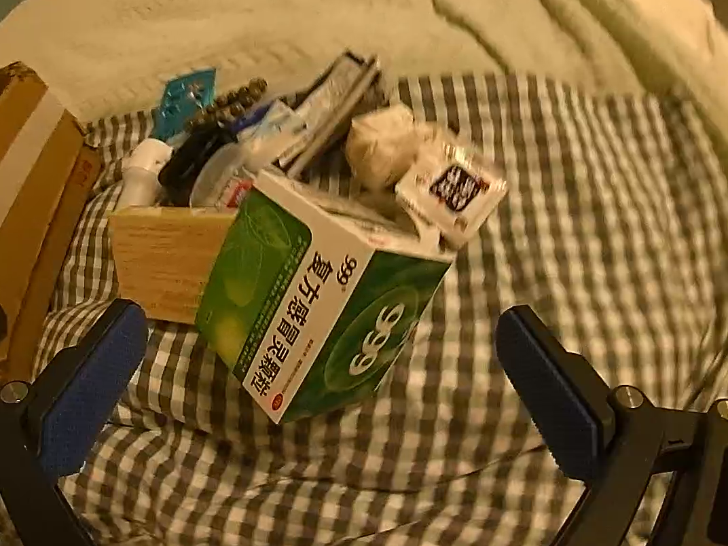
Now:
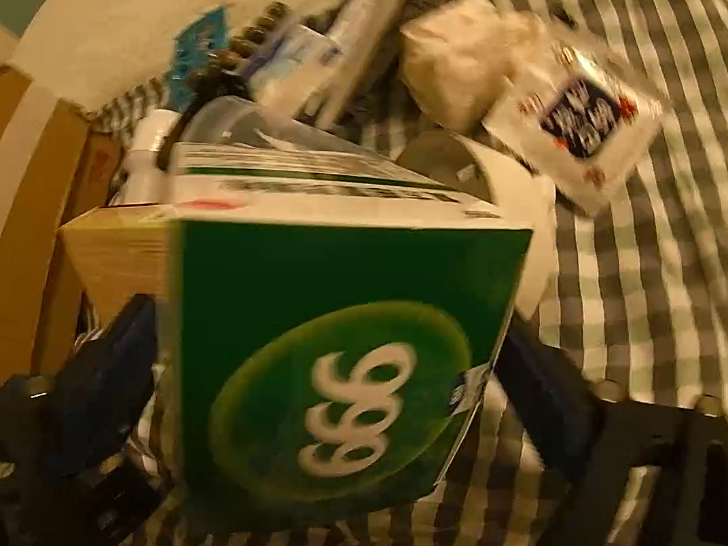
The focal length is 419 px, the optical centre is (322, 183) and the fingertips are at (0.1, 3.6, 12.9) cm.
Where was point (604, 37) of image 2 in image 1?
[480, 142]
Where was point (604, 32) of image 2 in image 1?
[481, 138]
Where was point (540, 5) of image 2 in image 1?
[443, 117]
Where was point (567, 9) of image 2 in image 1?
[460, 122]
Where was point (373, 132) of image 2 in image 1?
[317, 182]
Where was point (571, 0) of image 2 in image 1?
[464, 115]
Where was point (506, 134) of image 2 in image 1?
[407, 194]
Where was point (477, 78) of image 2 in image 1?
[394, 159]
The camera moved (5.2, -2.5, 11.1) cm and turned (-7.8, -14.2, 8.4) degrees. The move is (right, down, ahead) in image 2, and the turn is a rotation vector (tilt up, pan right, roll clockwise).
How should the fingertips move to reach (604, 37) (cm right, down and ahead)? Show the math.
Match in image 1: (480, 142)
Lens distortion: too large to triangulate
Depth by eye ≈ 18.2 cm
Right of the camera ≈ 15.5 cm
Down from the camera ≈ -8.1 cm
From the fingertips = (right, down, depth) − fingertips = (15.5, -8.1, 18.2) − (0.1, 3.6, 12.9) = (15.4, -11.7, 5.3) cm
Between the fingers? no
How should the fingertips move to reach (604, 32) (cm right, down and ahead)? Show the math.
Match in image 1: (481, 138)
Lens distortion: too large to triangulate
Depth by eye ≈ 18.3 cm
Right of the camera ≈ 15.7 cm
Down from the camera ≈ -8.4 cm
From the fingertips = (right, down, depth) − fingertips = (15.7, -8.4, 18.3) − (0.1, 3.6, 12.9) = (15.6, -12.0, 5.4) cm
Between the fingers? no
